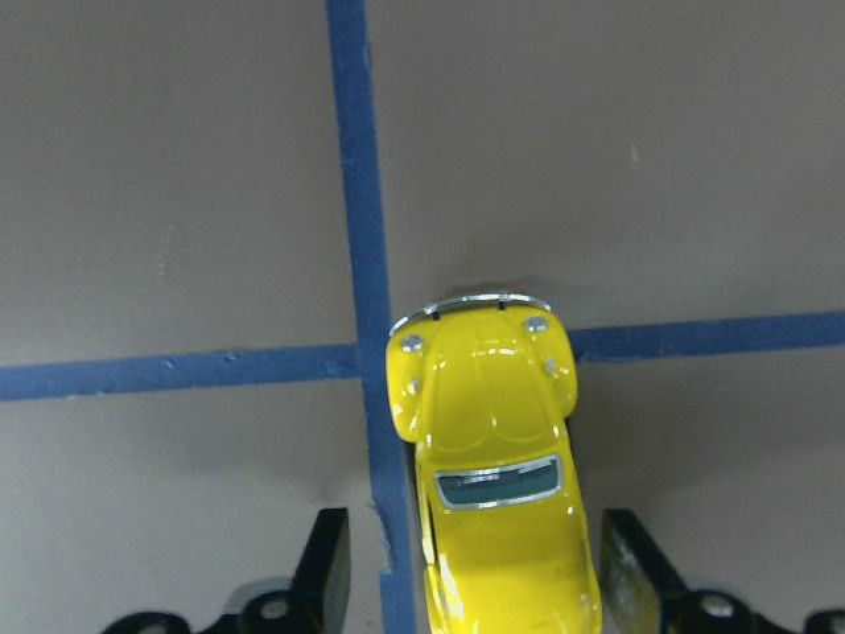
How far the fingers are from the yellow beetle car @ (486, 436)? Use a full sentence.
Measured from the fingertips, the yellow beetle car @ (486, 436) is 1.5in away.
